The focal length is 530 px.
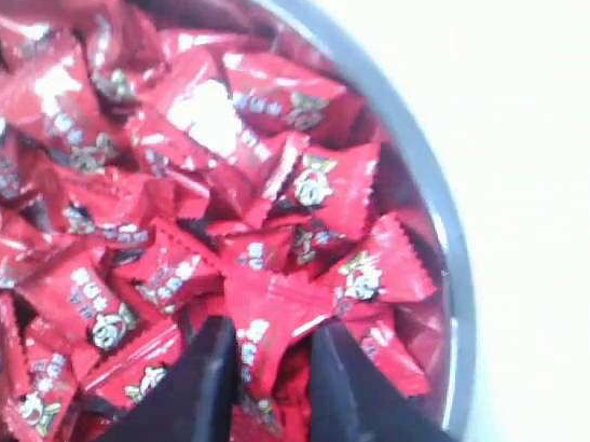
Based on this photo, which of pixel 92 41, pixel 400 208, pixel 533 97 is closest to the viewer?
pixel 92 41

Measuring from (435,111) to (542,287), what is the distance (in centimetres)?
7.7

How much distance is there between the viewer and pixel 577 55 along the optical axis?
0.189m

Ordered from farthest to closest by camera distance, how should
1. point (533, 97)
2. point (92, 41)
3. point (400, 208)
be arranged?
point (533, 97)
point (400, 208)
point (92, 41)

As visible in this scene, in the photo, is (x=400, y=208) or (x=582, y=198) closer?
(x=400, y=208)

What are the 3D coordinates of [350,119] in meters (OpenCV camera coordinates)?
(0.015, -0.029, 0.149)

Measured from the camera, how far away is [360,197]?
0.152m

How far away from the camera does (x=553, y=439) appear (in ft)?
0.692

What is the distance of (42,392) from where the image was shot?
0.157 metres

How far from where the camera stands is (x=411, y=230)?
0.530ft

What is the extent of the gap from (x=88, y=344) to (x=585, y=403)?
0.183 meters

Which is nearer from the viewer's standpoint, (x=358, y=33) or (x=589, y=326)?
(x=358, y=33)

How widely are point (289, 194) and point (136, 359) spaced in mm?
70

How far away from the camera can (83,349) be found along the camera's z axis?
0.520ft

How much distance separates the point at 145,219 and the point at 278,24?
0.222 feet

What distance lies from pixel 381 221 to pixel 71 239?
0.095m

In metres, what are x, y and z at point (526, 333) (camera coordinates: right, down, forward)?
(0.086, 0.042, 0.203)

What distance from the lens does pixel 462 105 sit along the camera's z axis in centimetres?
18.6

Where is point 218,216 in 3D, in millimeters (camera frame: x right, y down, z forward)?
(-23, -1, 160)

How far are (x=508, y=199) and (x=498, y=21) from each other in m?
0.062

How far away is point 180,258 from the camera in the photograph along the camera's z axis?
160 mm

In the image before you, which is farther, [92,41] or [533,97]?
[533,97]

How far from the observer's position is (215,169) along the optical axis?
0.479ft
